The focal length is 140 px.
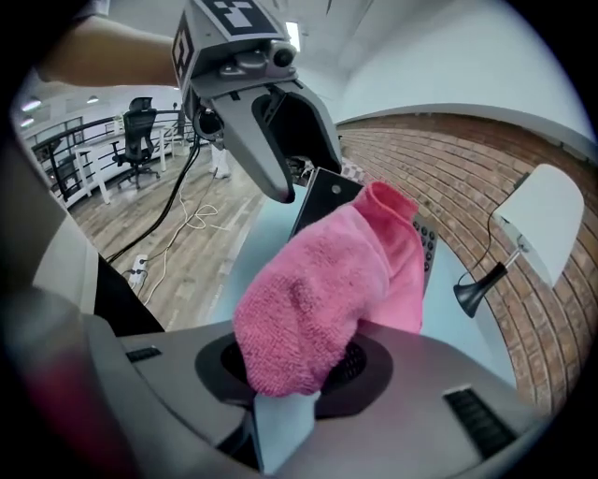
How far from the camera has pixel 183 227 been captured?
1.03m

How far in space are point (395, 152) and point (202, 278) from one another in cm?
173.6

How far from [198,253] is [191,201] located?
781 millimetres

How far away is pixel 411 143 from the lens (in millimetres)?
748

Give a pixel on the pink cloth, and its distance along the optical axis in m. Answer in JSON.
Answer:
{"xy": [326, 280], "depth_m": 0.066}

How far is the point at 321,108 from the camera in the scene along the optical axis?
4.25 inches

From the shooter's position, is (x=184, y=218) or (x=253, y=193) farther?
(x=253, y=193)

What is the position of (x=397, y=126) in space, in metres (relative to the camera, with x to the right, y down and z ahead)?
(0.882, -0.983, 0.897)

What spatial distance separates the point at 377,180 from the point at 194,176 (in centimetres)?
238.5

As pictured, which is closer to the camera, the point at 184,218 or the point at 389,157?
the point at 389,157

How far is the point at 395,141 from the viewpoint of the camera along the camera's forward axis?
92.6cm

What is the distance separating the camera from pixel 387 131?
3.429 ft

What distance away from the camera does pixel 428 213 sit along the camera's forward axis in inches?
23.58

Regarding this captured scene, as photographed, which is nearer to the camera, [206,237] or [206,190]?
[206,237]

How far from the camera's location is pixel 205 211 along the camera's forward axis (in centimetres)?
125.6

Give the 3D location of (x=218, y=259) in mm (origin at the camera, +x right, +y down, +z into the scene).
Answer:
(-580, 160, 935)

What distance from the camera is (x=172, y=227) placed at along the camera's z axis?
3.243 feet

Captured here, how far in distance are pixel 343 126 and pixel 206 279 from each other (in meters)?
3.57
